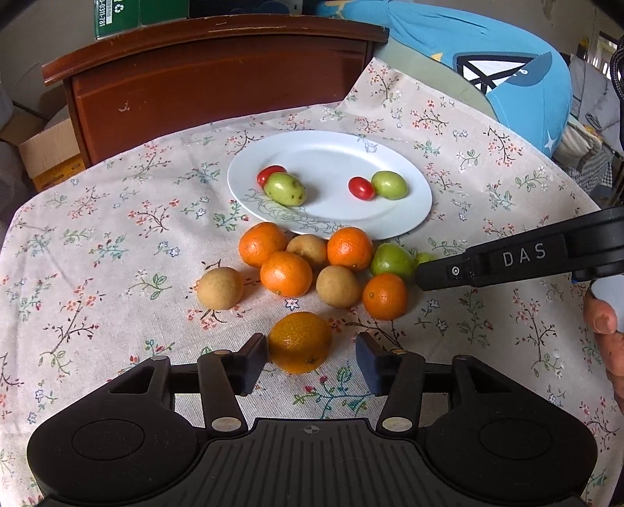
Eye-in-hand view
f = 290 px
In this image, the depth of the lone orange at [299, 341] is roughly 13.3 cm.
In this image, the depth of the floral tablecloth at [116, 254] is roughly 20.7 cm.
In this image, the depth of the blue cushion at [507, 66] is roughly 22.7 cm.
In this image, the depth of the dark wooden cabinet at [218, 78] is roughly 30.8 cm.
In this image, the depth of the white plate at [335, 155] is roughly 32.5 cm.
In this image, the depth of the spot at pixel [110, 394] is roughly 6.3 cm.
